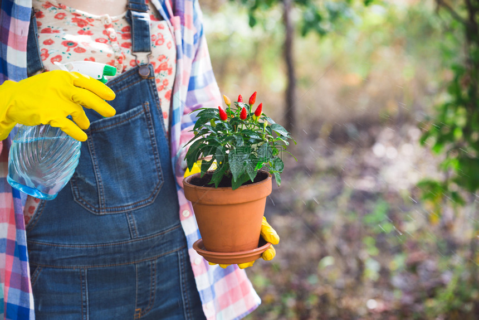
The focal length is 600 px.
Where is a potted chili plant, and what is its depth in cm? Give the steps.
Position in the image: (233, 177)
Edge pixels: (223, 262), (240, 95)
Span in the image = sqrt((240 - 223)^2 + (262 - 95)^2) = 168 px
Real span: about 24.2 cm
Depth = focal length * real span / span in the image = 600 * 24.2 / 168 = 86.4 cm
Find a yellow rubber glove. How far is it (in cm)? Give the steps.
Position in the image: (267, 237)
Edge pixels: (223, 268), (277, 233)
Span in the image = sqrt((277 - 223)^2 + (268 - 233)^2) = 64 px
Real span: about 9.8 cm
Depth = focal length * real span / span in the image = 600 * 9.8 / 64 = 91.9 cm
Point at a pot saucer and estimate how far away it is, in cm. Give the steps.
Position in the image: (231, 255)
Edge pixels: (192, 248), (269, 247)
Span in the image = sqrt((269 - 192)^2 + (248 - 247)^2) = 77 px
Real span: about 11.2 cm
Depth = focal length * real span / span in the image = 600 * 11.2 / 77 = 87.3 cm
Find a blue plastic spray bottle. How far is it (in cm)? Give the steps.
Position in the image: (49, 147)
Edge pixels: (25, 193), (93, 62)
Span in the image = sqrt((93 - 25)^2 + (193 - 62)^2) = 148 px
Real span: about 22.5 cm
Depth = focal length * real span / span in the image = 600 * 22.5 / 148 = 91.2 cm
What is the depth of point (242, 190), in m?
0.843
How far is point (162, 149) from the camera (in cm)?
98.4
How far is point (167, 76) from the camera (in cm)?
98.9
